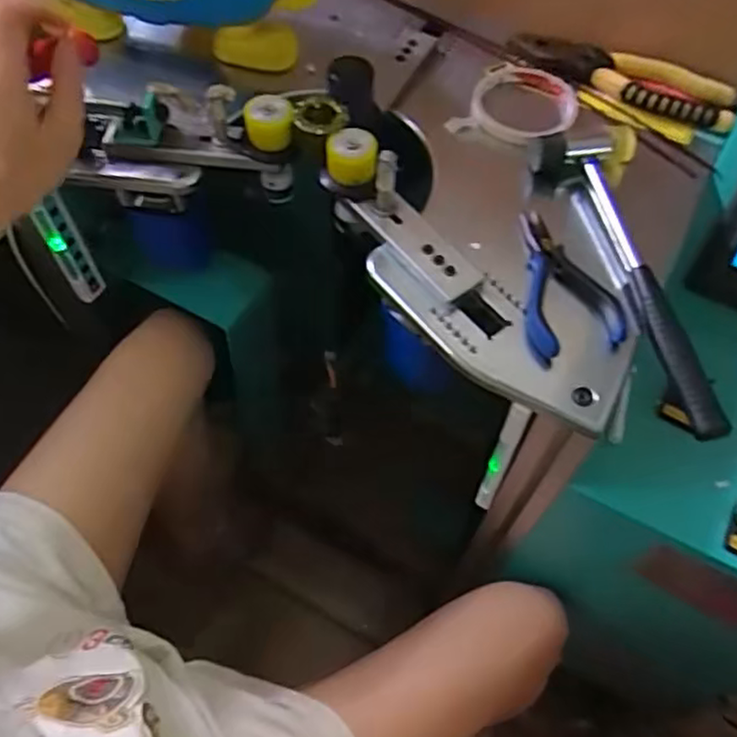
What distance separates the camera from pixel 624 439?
20.70 inches

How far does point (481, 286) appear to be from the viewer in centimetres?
47.9

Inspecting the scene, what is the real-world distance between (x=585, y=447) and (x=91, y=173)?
0.43 meters

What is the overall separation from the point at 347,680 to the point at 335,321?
44.5 centimetres

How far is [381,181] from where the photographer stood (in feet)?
1.58

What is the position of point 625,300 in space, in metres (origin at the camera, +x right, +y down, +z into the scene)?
(0.189, -0.050, 0.496)

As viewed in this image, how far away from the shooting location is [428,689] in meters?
0.58

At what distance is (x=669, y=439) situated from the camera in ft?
1.72

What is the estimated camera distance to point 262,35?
59.0cm

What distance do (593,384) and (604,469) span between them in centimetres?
10.1

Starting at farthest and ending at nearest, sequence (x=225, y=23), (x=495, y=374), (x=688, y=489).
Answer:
(x=225, y=23), (x=688, y=489), (x=495, y=374)

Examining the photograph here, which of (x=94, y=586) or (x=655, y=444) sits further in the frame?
(x=94, y=586)

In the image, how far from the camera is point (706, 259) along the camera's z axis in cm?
56.5

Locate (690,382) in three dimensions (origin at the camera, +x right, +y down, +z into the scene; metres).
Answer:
(0.210, 0.009, 0.439)

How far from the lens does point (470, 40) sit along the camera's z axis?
62.8 centimetres

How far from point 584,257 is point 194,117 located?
0.32 m

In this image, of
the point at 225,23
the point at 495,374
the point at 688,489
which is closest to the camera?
the point at 495,374

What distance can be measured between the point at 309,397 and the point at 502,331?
1.855 ft

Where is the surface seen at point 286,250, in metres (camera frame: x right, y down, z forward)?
(-0.091, -0.132, 0.762)

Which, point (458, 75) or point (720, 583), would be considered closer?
point (720, 583)

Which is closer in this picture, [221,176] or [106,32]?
[221,176]

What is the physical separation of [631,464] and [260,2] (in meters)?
0.48

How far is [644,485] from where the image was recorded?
0.51 metres
